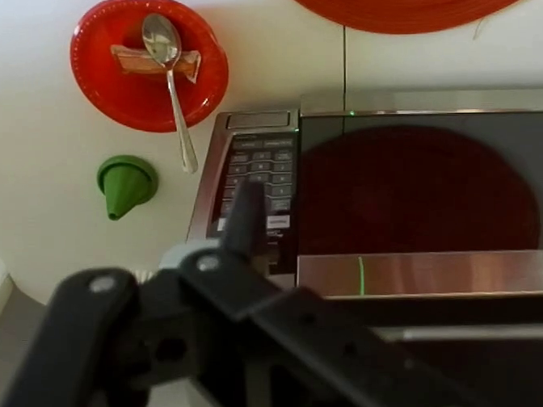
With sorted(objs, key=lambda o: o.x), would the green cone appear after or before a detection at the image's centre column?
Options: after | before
before
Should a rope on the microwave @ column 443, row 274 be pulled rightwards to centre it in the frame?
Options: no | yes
no
